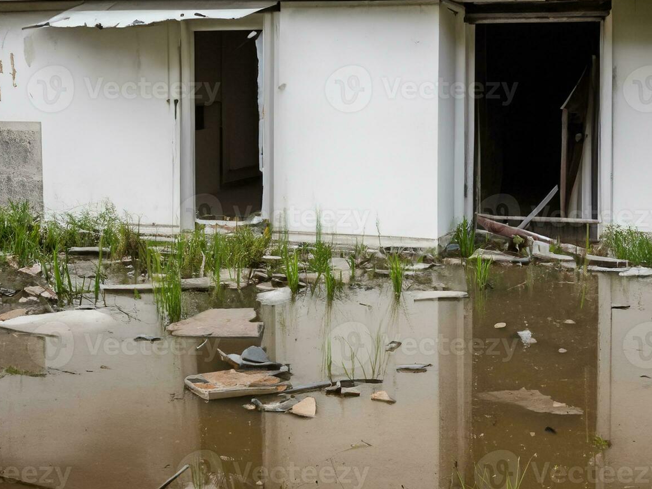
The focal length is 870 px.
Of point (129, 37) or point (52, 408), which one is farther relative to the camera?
point (129, 37)

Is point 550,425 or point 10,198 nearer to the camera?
point 550,425

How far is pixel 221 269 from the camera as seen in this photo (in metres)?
8.18

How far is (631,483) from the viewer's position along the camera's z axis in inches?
150

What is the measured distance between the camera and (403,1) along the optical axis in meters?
8.68

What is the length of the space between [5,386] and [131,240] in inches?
153

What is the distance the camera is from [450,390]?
200 inches

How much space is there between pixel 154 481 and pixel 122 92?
21.8ft

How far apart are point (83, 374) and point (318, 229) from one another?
4049 millimetres

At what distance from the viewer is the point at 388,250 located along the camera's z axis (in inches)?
356

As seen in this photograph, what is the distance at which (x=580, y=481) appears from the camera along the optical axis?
151 inches

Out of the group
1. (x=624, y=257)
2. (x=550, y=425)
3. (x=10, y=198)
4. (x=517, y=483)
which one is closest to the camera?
(x=517, y=483)

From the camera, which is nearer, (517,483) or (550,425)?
(517,483)

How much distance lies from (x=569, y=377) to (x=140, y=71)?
629 centimetres

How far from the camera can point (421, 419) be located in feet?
15.2

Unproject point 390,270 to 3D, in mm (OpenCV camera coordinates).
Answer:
(593, 243, 7990)

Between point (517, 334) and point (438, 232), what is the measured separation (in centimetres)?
295

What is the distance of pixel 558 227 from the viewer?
34.1 feet

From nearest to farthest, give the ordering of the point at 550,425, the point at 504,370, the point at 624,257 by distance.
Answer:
the point at 550,425
the point at 504,370
the point at 624,257

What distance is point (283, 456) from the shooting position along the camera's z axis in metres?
4.15

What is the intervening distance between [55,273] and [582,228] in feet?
19.8

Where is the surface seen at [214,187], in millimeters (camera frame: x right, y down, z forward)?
(-1707, -873, 13242)

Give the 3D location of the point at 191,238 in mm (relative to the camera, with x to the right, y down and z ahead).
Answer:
(-1376, -63, 8901)
